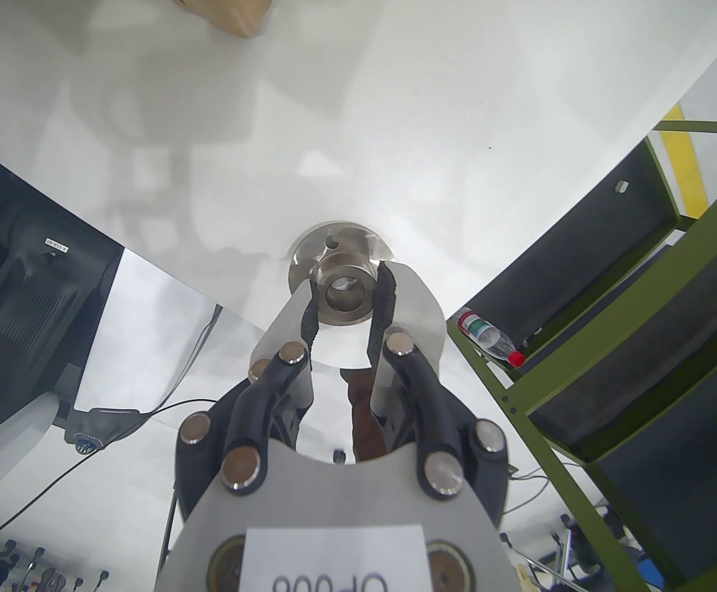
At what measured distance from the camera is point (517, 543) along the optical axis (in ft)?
6.349

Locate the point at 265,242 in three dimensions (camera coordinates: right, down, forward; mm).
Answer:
(-41, -22, 136)

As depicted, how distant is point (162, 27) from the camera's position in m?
0.092

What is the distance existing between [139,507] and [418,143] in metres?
2.000

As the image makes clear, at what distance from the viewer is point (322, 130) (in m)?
0.115

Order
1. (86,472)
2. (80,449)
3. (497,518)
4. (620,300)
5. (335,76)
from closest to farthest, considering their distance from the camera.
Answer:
1. (497,518)
2. (335,76)
3. (620,300)
4. (80,449)
5. (86,472)

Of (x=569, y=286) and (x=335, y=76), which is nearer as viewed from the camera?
(x=335, y=76)

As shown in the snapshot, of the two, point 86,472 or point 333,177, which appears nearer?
point 333,177

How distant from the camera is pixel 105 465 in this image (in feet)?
3.695

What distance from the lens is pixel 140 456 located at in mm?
1127

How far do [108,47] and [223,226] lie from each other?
81 mm

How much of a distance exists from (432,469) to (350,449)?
138.5 centimetres

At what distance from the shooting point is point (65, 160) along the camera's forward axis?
0.111 metres

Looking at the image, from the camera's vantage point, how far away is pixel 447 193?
0.131 metres

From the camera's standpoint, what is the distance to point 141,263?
43.6 centimetres

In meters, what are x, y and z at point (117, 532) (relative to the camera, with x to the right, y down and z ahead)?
(-1.290, 1.391, 1.368)

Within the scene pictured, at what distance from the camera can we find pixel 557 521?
187.6cm

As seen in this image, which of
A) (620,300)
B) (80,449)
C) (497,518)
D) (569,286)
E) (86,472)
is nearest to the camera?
(497,518)

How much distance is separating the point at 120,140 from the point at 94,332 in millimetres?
508

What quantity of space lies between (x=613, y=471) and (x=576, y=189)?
2.564 ft

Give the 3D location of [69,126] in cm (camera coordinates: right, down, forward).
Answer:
(-11.8, -6.8, 10.5)

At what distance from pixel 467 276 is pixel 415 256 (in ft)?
0.113

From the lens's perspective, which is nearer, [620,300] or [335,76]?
[335,76]
